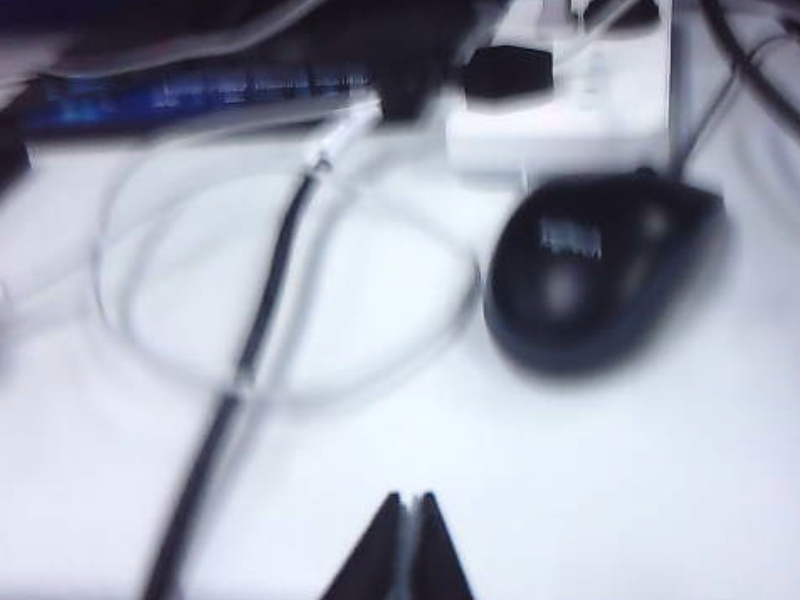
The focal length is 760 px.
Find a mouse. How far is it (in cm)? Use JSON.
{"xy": [595, 251], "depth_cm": 22.2}
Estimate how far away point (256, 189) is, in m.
0.337
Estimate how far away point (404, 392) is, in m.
0.226
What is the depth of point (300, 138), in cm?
37.5
